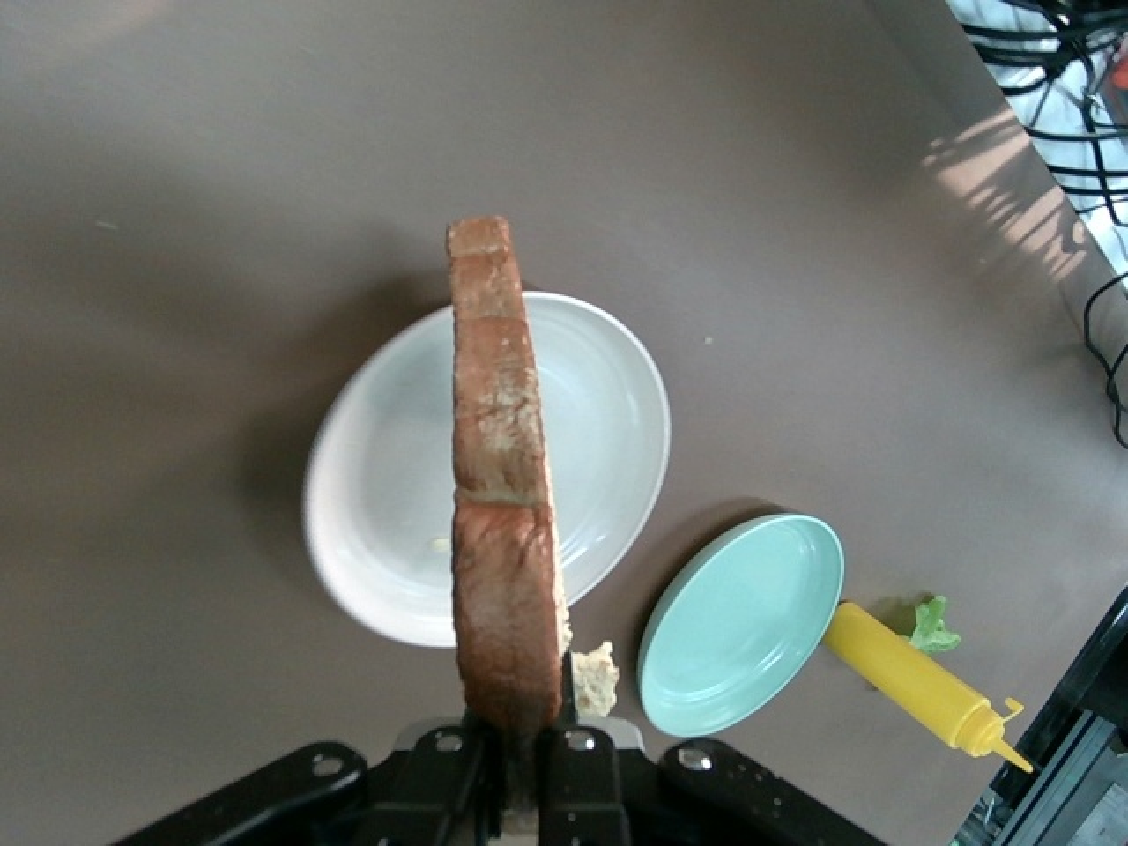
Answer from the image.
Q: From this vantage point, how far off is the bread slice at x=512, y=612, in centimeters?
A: 11.7 centimeters.
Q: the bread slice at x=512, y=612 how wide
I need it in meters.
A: 0.017 meters.
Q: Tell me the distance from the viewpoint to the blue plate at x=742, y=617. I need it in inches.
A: 21.8 inches.
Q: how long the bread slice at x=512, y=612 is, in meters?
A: 0.114 meters.
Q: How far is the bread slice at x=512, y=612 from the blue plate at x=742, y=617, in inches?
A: 18.8 inches.
